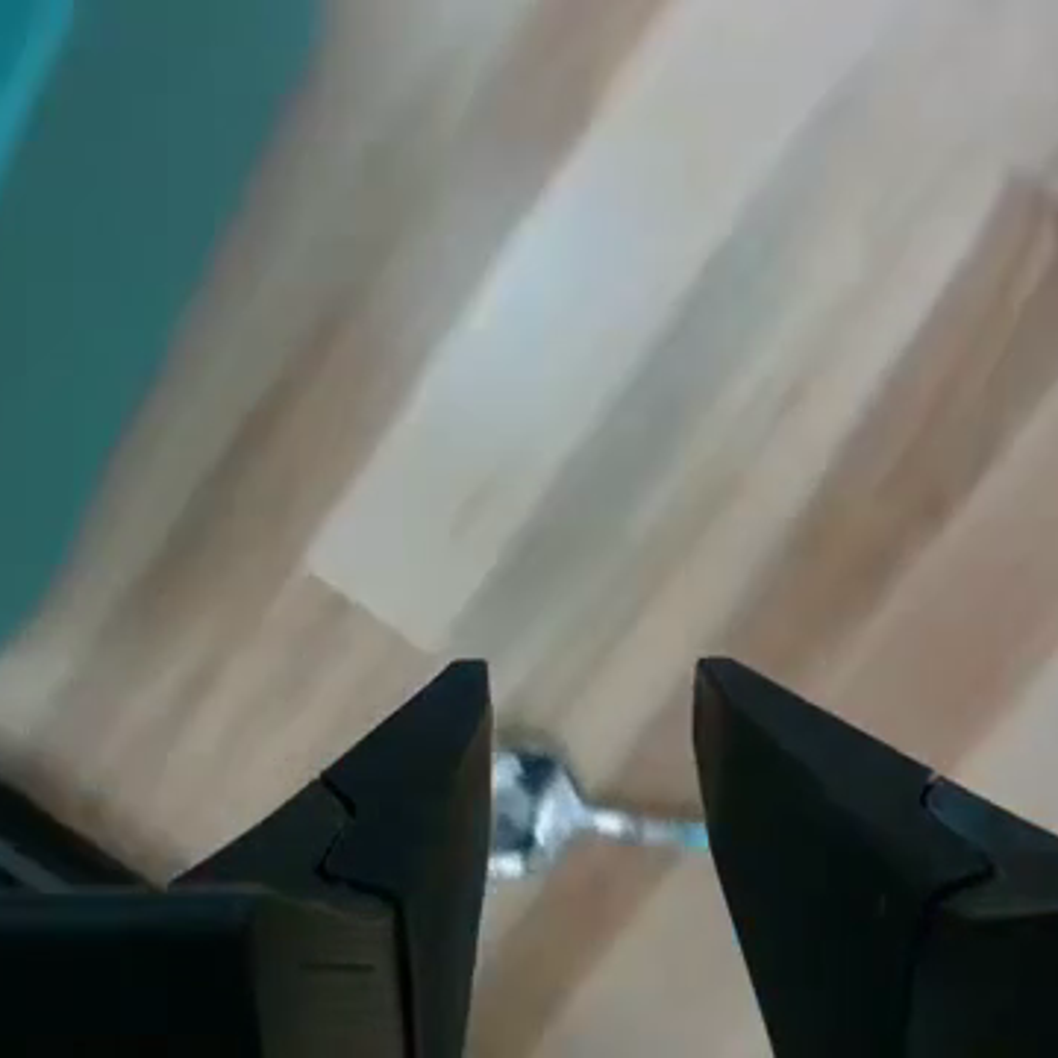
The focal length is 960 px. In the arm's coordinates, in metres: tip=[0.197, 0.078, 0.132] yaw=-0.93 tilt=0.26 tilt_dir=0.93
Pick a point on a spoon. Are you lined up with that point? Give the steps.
Spoon: pixel (545, 812)
Going straight down, the gripper lands at: (588, 560)
Error right in the picture ≈ -0.011 m
Error up in the picture ≈ -0.067 m
Picture right, in the arm's axes = (cos(yaw), sin(yaw)) = (cos(-0.93), sin(-0.93)) = (0.598, -0.802)
Picture up, in the arm's axes = (-sin(yaw), cos(yaw)) = (0.802, 0.598)
Move = error right × picture right + error up × picture up = -0.011 × (0.598, -0.802) + (-0.067) × (0.802, 0.598) = (-0.060, -0.031) m
New position = tip + move = (0.197, 0.078) + (-0.060, -0.031) = (0.137, 0.047) m
Length of the move = √((-0.060)² + (-0.031)²) = 0.068 m
Lined up (within 0.02 m)? 0.068 ≥ 0.02, so no
